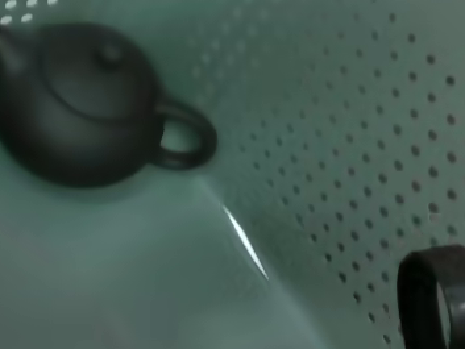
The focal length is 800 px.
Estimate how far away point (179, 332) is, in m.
0.337
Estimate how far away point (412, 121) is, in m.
0.286
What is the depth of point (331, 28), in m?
0.300
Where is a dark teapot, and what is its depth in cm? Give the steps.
Position in the image: (83, 106)
Opposite edges: (99, 25), (105, 184)
Size in pixels = sqrt((105 - 99)^2 + (184 - 25)^2) = 159 px
Real size ≈ 6.9 cm
Distance from the camera = focal length * real size / size in pixels = 800 * 6.9 / 159 = 34.7 cm
